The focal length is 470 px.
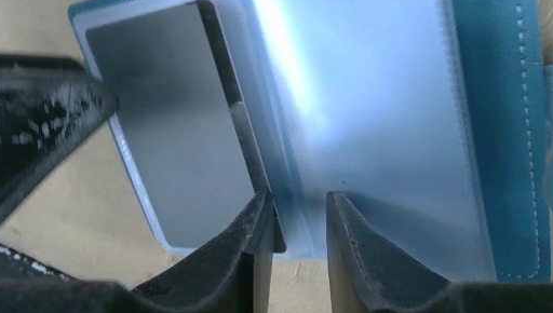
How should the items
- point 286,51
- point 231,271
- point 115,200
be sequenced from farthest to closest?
point 115,200, point 286,51, point 231,271

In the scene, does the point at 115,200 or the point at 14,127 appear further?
the point at 115,200

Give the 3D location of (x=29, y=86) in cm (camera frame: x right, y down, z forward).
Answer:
(-6.5, -1.8, 12.6)

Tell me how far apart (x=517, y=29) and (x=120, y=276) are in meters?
0.224

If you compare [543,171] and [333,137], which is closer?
[543,171]

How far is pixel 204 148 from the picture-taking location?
0.160 metres

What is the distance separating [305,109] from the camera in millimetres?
135

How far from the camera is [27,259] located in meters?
0.305

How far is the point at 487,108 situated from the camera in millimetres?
110

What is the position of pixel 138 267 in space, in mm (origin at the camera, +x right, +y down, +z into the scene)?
(-68, 55, 239)

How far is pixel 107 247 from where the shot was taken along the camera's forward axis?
0.809ft

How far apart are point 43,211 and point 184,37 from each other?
0.569ft

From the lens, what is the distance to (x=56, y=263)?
0.941 ft

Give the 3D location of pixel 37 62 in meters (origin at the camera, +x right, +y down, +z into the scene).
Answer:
(-0.083, -0.033, 0.167)

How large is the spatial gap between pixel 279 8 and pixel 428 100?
0.046m

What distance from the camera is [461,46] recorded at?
10.8 centimetres

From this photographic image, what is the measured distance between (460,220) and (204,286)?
0.077 meters

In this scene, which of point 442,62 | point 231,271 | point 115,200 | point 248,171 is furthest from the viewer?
point 115,200

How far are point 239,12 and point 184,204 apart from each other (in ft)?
0.259

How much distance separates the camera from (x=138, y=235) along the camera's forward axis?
22.7 cm

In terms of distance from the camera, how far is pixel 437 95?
11.2 cm

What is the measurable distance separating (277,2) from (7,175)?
0.085 metres

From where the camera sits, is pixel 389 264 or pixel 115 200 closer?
pixel 389 264
